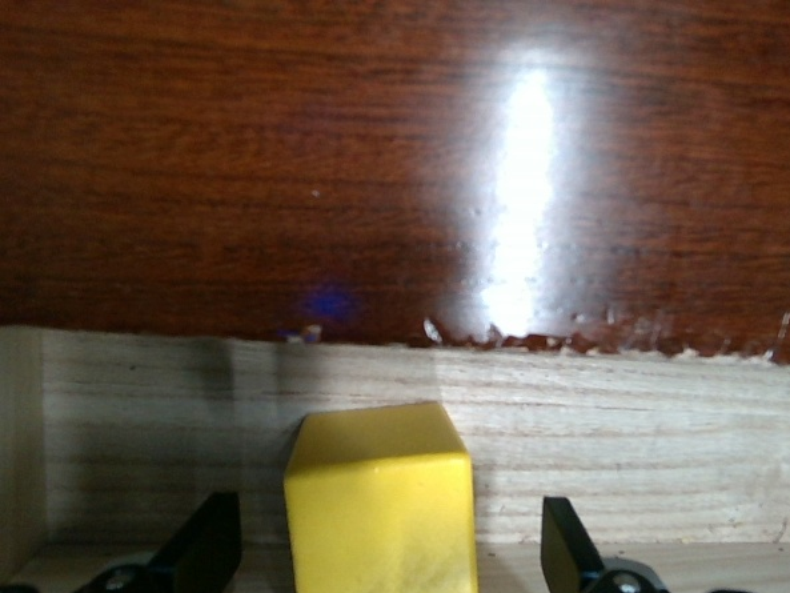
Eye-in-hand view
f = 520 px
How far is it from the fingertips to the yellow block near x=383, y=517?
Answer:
0.030 meters.
